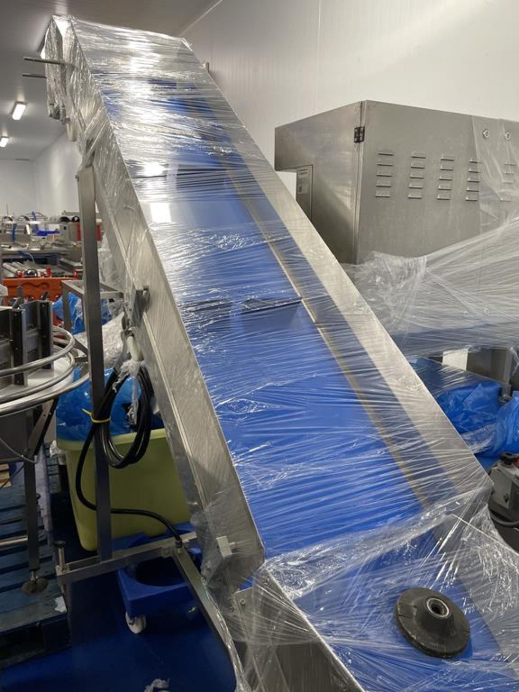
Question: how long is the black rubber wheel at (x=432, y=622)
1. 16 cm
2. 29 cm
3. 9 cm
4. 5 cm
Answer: 1

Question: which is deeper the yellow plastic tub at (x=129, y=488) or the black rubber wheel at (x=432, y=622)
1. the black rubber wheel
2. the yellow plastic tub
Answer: 2

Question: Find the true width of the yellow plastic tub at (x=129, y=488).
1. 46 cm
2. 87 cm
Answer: 1

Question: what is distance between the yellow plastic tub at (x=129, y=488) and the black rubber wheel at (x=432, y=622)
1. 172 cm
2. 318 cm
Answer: 1

